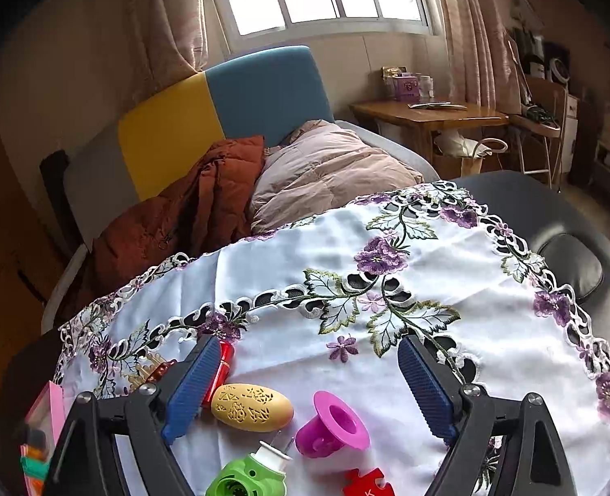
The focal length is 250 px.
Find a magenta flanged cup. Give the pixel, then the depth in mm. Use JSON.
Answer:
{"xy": [331, 425], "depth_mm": 129}

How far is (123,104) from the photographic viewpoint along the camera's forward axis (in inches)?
29.32

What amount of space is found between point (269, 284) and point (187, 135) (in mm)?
686

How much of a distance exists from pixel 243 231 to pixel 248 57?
0.640m

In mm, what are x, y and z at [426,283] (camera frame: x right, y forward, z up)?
(132, 246, -37)

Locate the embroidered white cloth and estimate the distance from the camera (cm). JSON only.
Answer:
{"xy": [392, 268], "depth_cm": 27.4}

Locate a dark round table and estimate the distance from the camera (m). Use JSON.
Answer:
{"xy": [518, 203], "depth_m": 0.307}

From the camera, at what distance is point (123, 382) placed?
0.220 m

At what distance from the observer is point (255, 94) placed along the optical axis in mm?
709

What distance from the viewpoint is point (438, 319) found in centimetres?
21.2

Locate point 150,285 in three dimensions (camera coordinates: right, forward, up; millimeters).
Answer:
(-257, 357, -58)

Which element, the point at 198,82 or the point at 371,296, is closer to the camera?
the point at 371,296

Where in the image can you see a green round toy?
[246,488]

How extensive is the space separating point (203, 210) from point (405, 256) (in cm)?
44.3

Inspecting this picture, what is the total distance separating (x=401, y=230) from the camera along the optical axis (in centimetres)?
31.6

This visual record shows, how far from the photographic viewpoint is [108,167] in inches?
26.92

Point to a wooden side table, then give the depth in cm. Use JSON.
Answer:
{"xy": [429, 113], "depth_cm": 70.9}

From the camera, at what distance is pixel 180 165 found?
0.742m

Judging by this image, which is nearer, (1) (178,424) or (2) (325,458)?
(1) (178,424)

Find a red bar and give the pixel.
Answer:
(221, 370)

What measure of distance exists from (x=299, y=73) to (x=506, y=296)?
0.857 meters

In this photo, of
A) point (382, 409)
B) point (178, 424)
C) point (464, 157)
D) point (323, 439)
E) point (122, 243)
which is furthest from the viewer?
point (464, 157)

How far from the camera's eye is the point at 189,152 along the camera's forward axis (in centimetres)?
73.3
